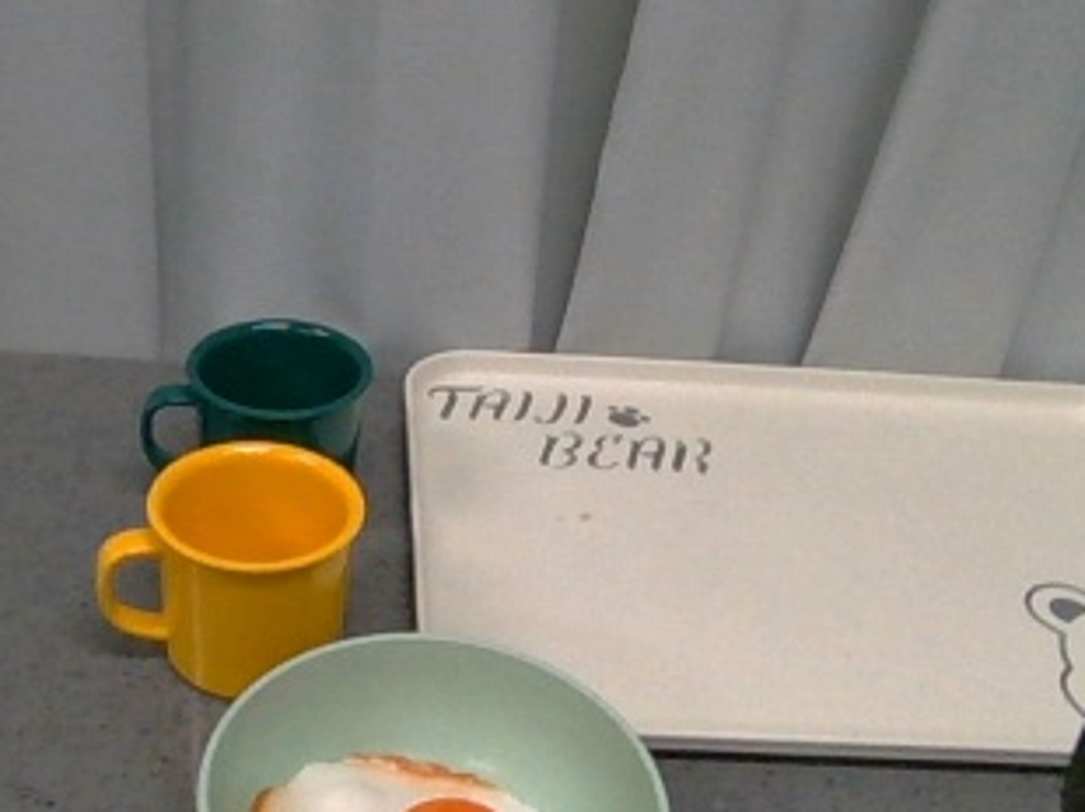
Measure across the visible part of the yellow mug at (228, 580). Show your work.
Actual span ~ 9.1 cm
Edge pixels: (171, 656), (321, 457)
Span in pixels = sqrt((321 - 171)**2 + (656 - 457)**2) = 249 px
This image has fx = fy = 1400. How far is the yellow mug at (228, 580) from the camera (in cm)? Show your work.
Distance = focal length * actual span / span in pixels = 1400 * 9.1 / 249 = 51.2 cm
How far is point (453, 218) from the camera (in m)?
0.675
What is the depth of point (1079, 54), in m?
0.612
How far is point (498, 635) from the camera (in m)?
0.550
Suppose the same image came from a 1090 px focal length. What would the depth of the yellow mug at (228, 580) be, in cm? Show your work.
Distance = focal length * actual span / span in pixels = 1090 * 9.1 / 249 = 39.8 cm
